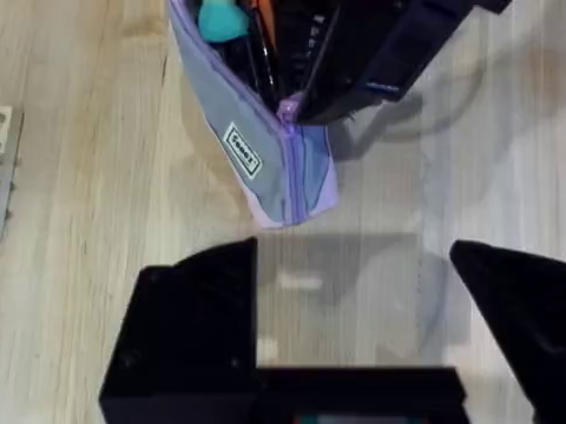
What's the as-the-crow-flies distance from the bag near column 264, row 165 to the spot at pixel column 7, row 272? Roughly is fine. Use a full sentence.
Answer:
From the bag near column 264, row 165 to the spot at pixel column 7, row 272 it is 10 in.
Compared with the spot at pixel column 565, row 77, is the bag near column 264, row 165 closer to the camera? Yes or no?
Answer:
Yes.
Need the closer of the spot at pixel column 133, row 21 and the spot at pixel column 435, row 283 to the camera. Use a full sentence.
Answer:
Between the spot at pixel column 435, row 283 and the spot at pixel column 133, row 21, the nearer to the camera turns out to be the spot at pixel column 435, row 283.
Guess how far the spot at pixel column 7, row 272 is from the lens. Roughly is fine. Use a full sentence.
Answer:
The z-distance from the camera to the spot at pixel column 7, row 272 is 15 in.
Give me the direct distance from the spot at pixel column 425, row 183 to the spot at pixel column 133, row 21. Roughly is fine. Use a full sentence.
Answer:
The estimated distance from the spot at pixel column 133, row 21 to the spot at pixel column 425, row 183 is 12 in.
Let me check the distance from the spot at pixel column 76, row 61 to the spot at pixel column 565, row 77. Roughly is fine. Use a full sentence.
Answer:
The spot at pixel column 76, row 61 and the spot at pixel column 565, row 77 are 17 in apart.
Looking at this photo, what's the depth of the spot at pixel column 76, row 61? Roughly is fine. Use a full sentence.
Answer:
In camera coordinates, the spot at pixel column 76, row 61 has a depth of 16 in.
